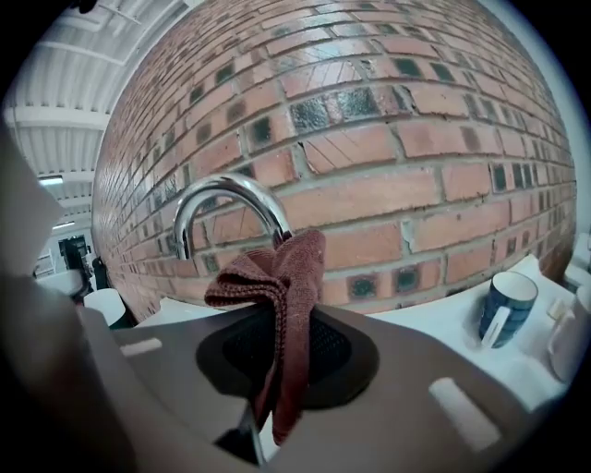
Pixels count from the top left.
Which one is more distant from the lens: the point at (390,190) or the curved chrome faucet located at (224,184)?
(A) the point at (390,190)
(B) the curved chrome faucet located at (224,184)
(A) the point at (390,190)
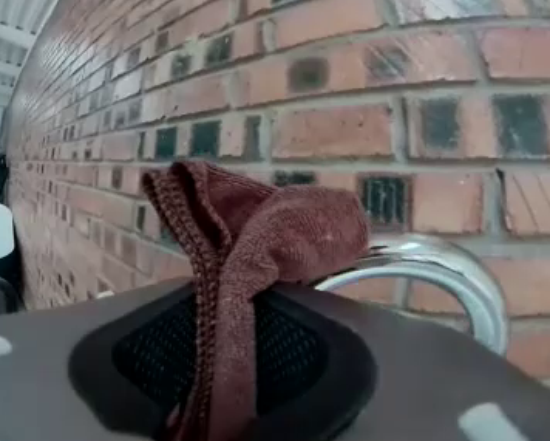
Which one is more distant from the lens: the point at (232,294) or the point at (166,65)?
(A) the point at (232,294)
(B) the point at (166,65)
(B) the point at (166,65)
